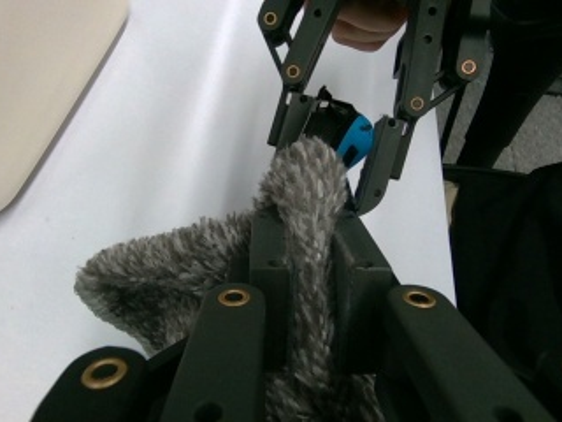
Query: distance camera the spot at pixel (120, 296)
[a] 4 centimetres
[b] 10 centimetres
[c] 2 centimetres
[d] 6 centimetres
Result: b
Query: Is the spot at pixel (34, 106) more distant from the camera than 60 centimetres?
[a] Yes
[b] No
Result: b
Query: Tell me the distance from the camera to the fuzzy grey sock @ (162, 271).
[a] 4 centimetres
[b] 10 centimetres
[c] 21 centimetres
[d] 2 centimetres
Result: b
